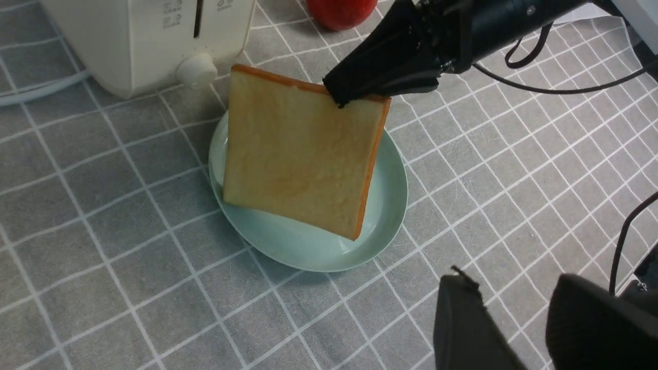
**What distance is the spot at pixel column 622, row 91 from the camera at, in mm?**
Its depth is about 692 mm.

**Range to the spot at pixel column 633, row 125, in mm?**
The camera is 666 mm from the spot at pixel column 633, row 125.

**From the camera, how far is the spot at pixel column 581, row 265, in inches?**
19.4 in.

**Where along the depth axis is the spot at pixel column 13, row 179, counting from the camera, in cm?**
About 32.8 cm.

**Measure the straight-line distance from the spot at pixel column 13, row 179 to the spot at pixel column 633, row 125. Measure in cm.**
Straight line: 74.1 cm.

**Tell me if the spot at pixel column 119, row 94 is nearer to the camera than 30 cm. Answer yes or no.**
No.

